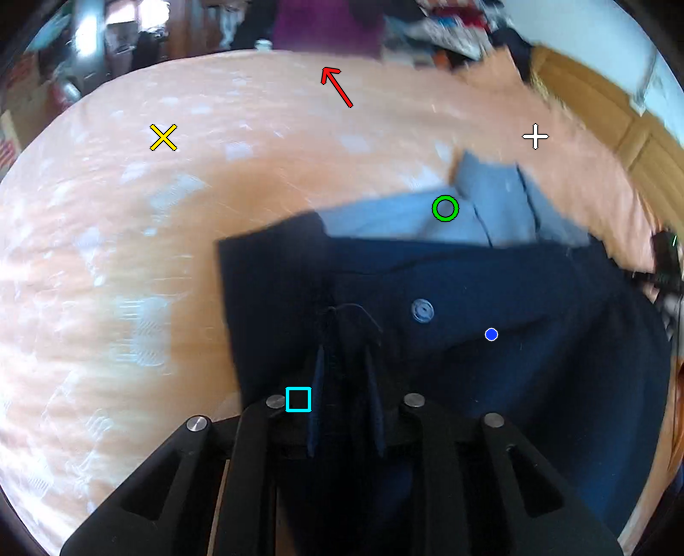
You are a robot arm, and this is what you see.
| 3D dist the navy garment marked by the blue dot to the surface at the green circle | 96 mm |
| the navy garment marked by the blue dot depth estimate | 140 mm |
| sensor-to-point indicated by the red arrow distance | 375 mm |
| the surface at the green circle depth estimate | 179 mm |
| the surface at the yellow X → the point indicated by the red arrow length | 379 mm |
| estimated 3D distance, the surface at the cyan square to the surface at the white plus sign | 690 mm |
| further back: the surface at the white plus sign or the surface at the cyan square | the surface at the white plus sign |
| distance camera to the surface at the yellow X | 160 mm |
